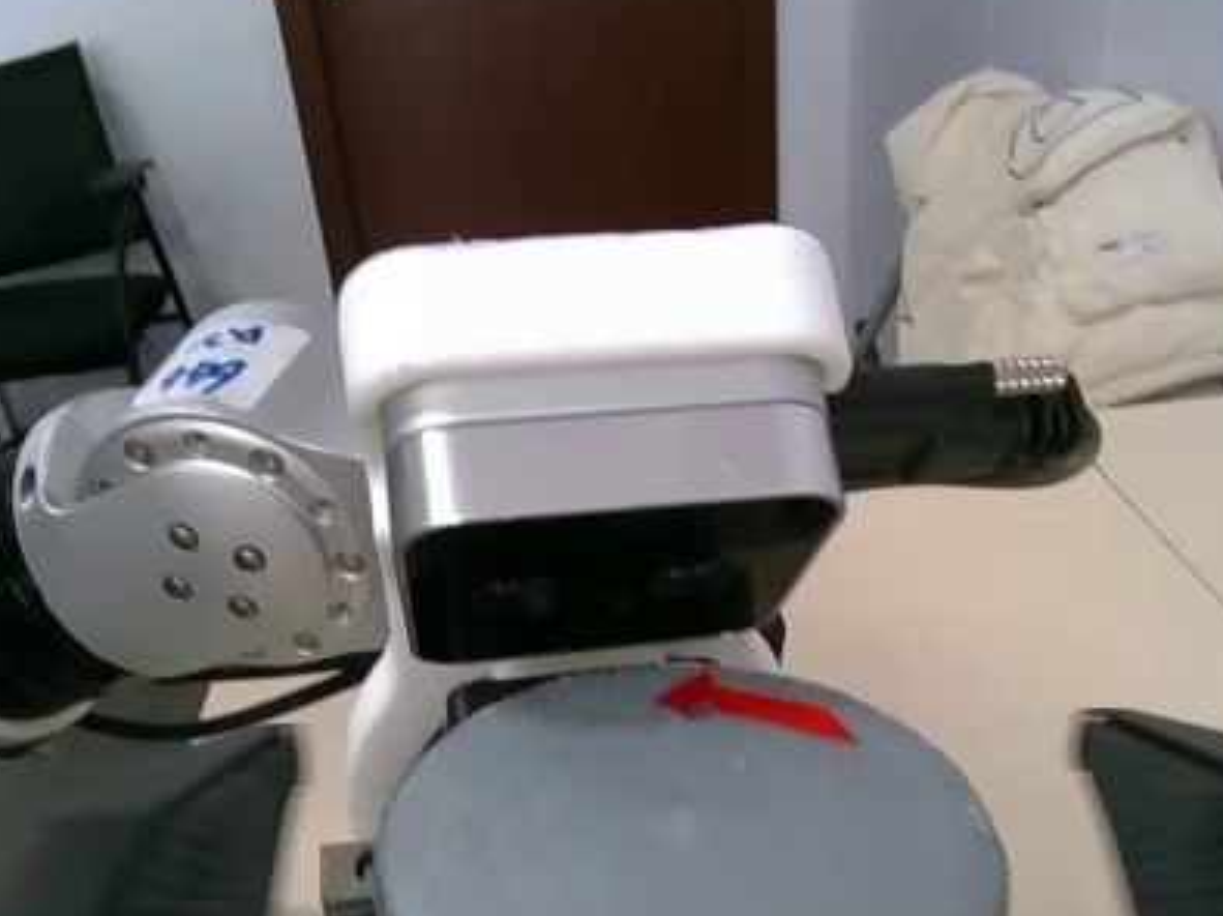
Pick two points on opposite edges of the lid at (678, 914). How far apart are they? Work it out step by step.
True span ≈ 4.0 cm
Edge pixels: (380, 914), (1004, 914)
Apparent span = 1004 - 380 = 624 px
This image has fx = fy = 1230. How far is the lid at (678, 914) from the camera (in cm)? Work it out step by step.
Distance = focal length × true span / apparent span = 1230 × 4.0 / 624 = 7.9 cm
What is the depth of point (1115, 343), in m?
1.041
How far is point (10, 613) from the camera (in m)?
0.234
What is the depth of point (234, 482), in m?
0.208
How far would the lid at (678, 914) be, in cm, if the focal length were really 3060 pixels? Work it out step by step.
Distance = focal length × true span / apparent span = 3060 × 4.0 / 624 = 19.6 cm
